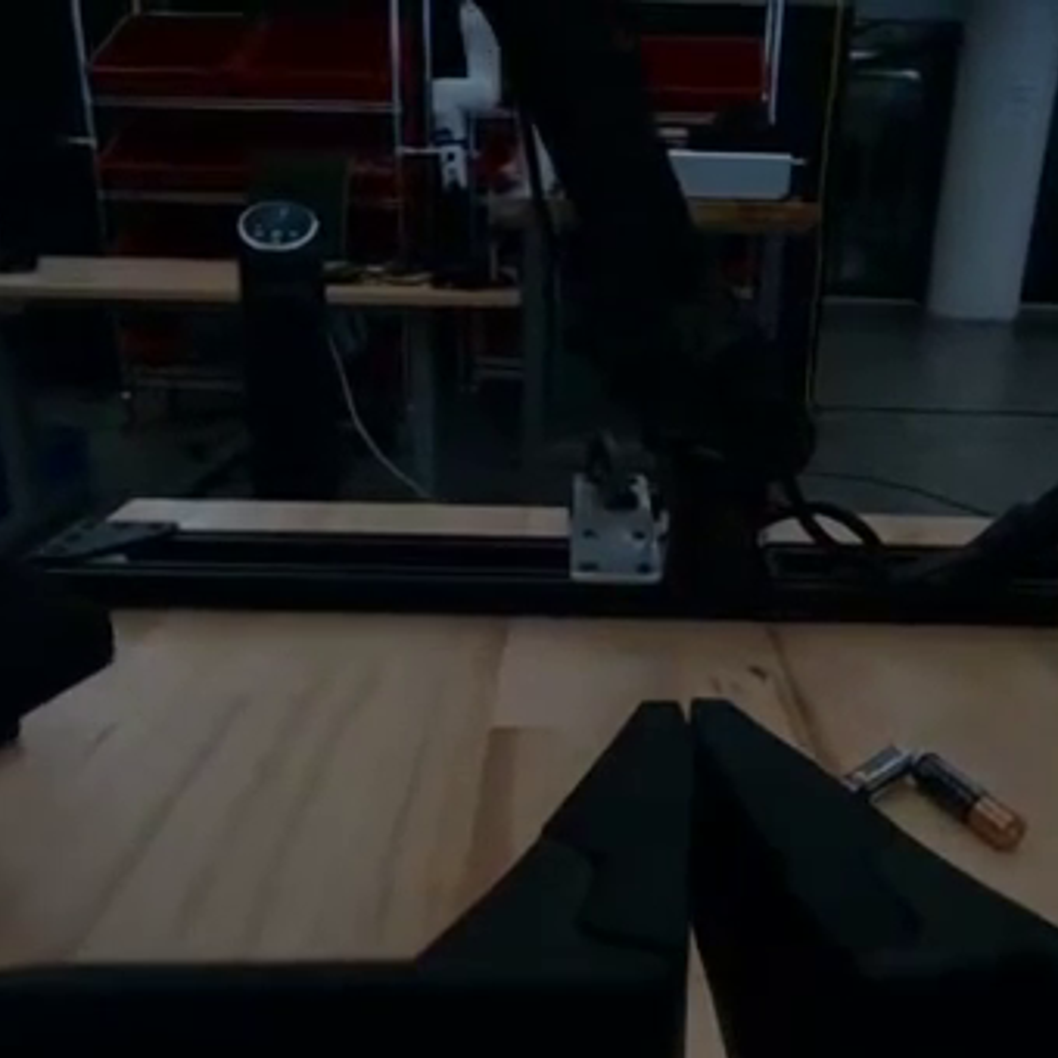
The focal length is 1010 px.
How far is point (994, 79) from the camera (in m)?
4.74
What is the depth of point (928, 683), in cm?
48.1
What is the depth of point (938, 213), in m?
4.99
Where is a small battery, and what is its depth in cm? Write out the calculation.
Location: (947, 788)
Endpoints: (915, 763), (1020, 842)
Span in pixels = √((1020 − 915)² + (842 − 763)²) = 131 px
Real span ≈ 4.8 cm
Depth = focal length × real span ÷ span in pixels = 1010 × 4.8 ÷ 131 = 37.0 cm
